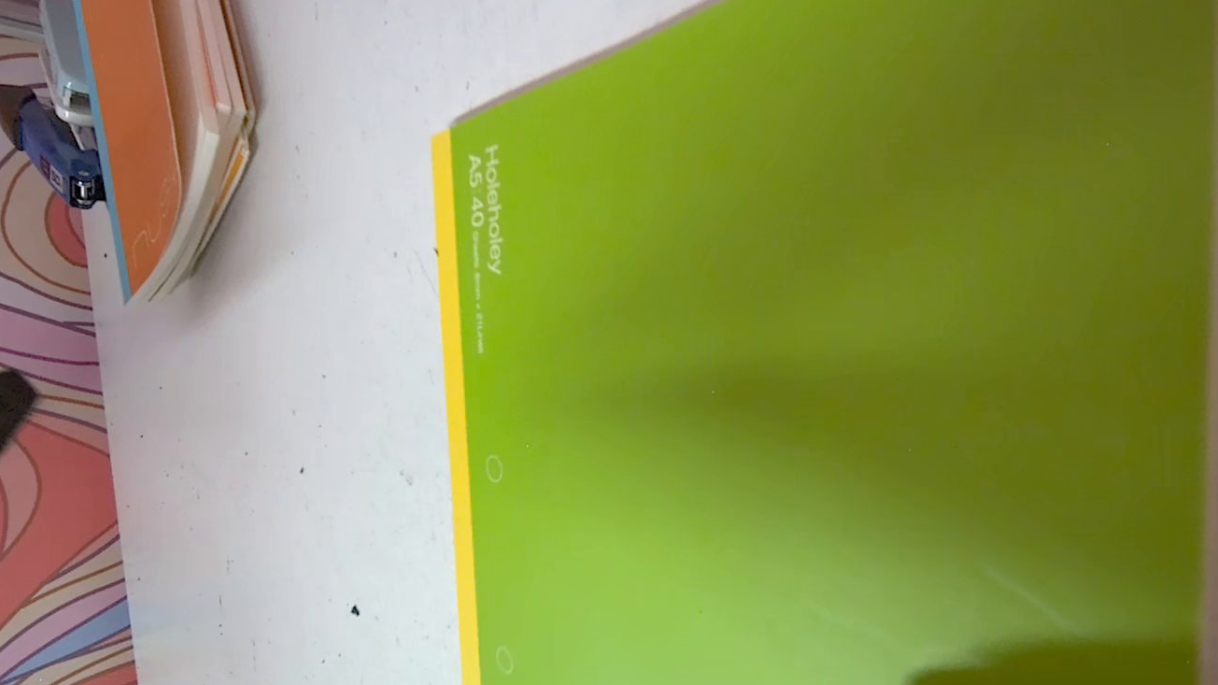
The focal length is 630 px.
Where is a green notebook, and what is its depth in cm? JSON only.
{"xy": [829, 247], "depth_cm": 10.2}
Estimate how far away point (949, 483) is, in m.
0.093
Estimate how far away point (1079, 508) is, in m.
0.083
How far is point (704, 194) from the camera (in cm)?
11.7
